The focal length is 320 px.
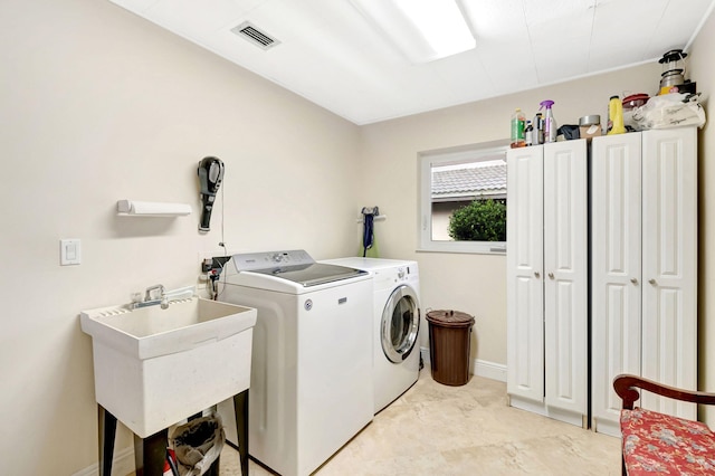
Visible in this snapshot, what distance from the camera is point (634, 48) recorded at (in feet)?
6.34

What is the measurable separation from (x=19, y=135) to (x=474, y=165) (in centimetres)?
292

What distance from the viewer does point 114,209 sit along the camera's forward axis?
1571 mm

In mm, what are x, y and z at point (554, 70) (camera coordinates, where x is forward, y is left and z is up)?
(2203, -1361, 1152)

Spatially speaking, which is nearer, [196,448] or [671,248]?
[196,448]

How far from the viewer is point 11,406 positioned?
1293mm

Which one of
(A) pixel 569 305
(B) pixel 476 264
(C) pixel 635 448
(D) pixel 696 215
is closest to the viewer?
(C) pixel 635 448

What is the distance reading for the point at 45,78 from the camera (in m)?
1.37

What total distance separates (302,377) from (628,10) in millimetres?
2436

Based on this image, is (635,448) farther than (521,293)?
No

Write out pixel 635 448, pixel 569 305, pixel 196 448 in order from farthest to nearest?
1. pixel 569 305
2. pixel 196 448
3. pixel 635 448

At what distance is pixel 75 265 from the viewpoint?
145 centimetres

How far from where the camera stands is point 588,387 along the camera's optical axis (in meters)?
1.97

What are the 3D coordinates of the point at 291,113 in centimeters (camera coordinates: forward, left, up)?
(251, 52, 98)

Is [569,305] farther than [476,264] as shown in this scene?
No

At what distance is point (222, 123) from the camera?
2.03m

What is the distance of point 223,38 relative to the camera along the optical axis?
1828 mm

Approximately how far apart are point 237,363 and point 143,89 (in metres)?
1.47

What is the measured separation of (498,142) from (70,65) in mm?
2743

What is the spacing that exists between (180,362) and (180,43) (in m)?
1.72

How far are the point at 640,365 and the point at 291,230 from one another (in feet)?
7.77

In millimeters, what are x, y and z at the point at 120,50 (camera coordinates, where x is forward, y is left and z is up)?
(1580, 1175, 926)

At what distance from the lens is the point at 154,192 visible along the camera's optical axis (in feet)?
5.65
